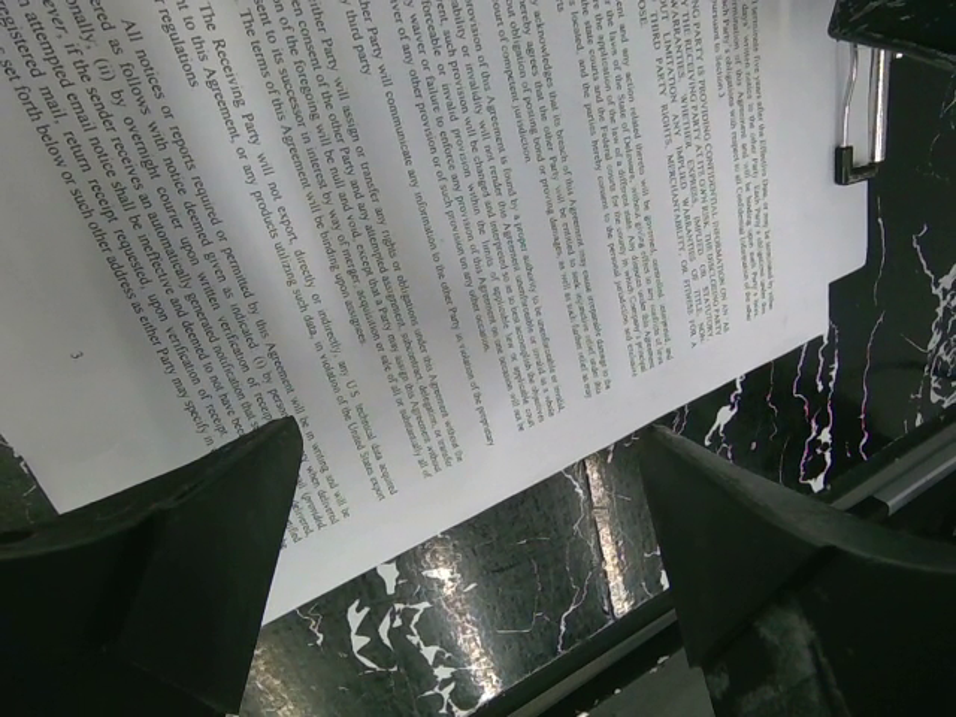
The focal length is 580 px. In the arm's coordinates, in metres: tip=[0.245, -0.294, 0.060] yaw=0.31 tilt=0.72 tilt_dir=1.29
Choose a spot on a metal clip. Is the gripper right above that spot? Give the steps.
Metal clip: pixel (852, 172)
Spot straight below the gripper: (410, 385)
Offset right in the image ≈ 0.196 m
Offset up in the image ≈ 0.072 m
Image right, in the arm's axes = (cos(yaw), sin(yaw)) = (cos(0.31), sin(0.31)) = (0.952, 0.305)
Image up, in the arm's axes = (-sin(yaw), cos(yaw)) = (-0.305, 0.952)
Move = offset right × image right + offset up × image up = 0.196 × (0.952, 0.305) + 0.072 × (-0.305, 0.952) = (0.165, 0.128) m
Goal = tip + move = (0.245, -0.294) + (0.165, 0.128) = (0.410, -0.166) m
Distance to move = √(0.165² + 0.128²) = 0.209 m
Lined up (within 0.02 m)? 0.209 ≥ 0.02, so no
